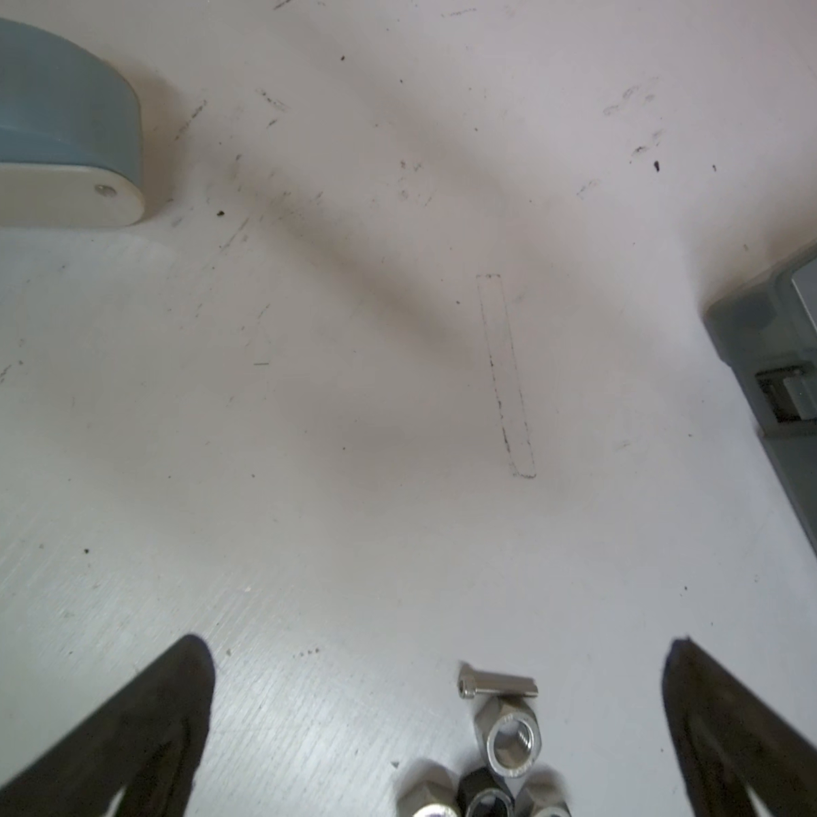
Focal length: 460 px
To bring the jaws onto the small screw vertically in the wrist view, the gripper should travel 9.5 cm down.
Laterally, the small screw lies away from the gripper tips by 2.6 cm right.
